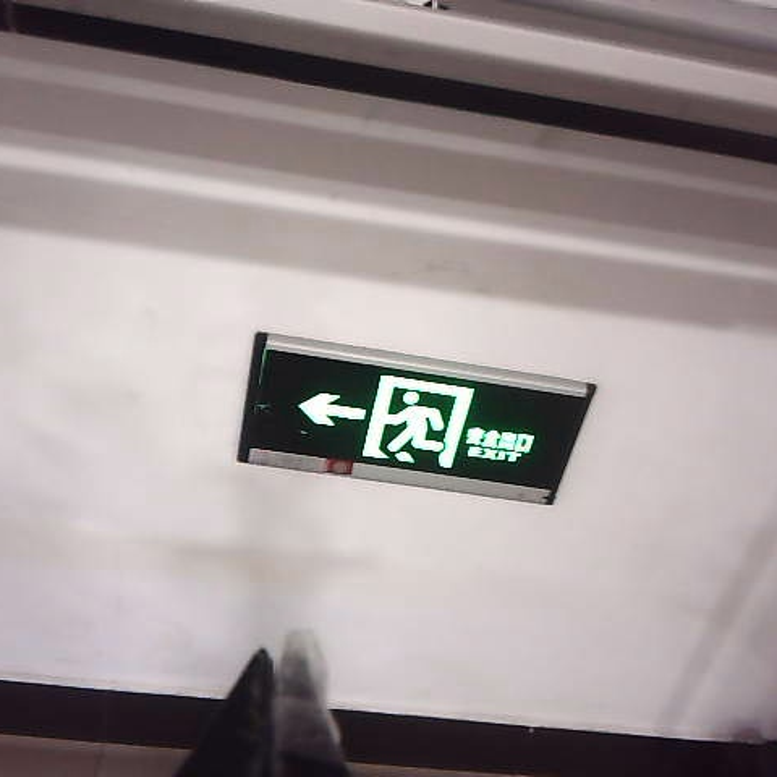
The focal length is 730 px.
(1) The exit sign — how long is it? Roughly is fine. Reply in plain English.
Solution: The real-world length of the exit sign comes to approximately 38 centimetres.
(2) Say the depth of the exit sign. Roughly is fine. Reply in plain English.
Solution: Relative to the camera, the exit sign sits at a depth of 83 centimetres.
